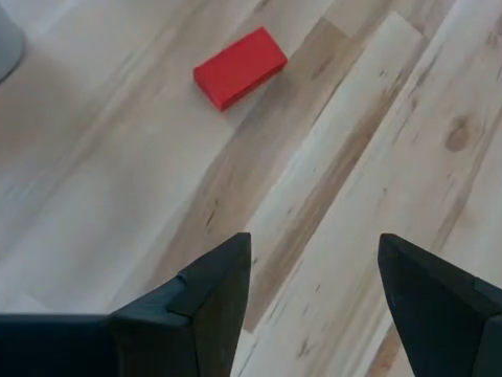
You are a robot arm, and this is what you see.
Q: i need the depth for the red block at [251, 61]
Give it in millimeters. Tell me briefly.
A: In this image, the depth of the red block at [251, 61] is roughly 237 mm.
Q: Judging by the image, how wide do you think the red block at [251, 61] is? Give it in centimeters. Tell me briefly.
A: The red block at [251, 61] is roughly 3.3 cm across.
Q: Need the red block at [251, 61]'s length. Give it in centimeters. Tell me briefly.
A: The longest measurement of the red block at [251, 61] is around 6.3 cm.
